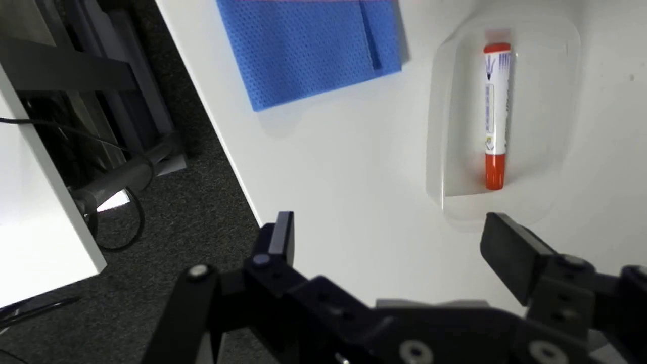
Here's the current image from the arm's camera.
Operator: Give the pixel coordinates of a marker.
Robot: 497,117
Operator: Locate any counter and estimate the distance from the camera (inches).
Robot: 343,162, 13.1 inches
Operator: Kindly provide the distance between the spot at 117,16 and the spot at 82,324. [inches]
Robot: Roughly 40.7 inches in a straight line.
